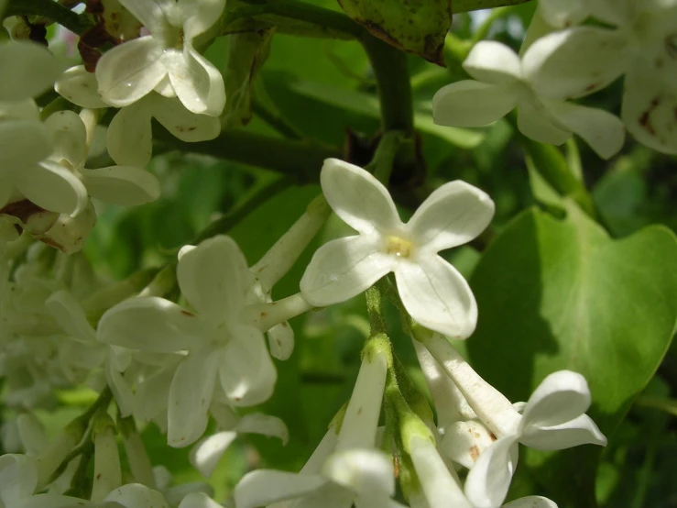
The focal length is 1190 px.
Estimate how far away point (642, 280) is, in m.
0.178
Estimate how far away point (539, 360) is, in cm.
17.1
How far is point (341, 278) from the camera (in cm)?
12.9
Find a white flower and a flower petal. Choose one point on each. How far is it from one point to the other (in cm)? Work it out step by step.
White flower: pixel (199, 336), depth ≈ 13.1 cm
Flower petal: pixel (575, 61), depth ≈ 11.8 cm
Offset across the image ≈ 4.8 cm
Depth offset = 13.1 - 11.8 = 1.3 cm
Total distance = √(offset across the image² + depth offset²) = √(4.8² + 1.3²) = 5.0 cm
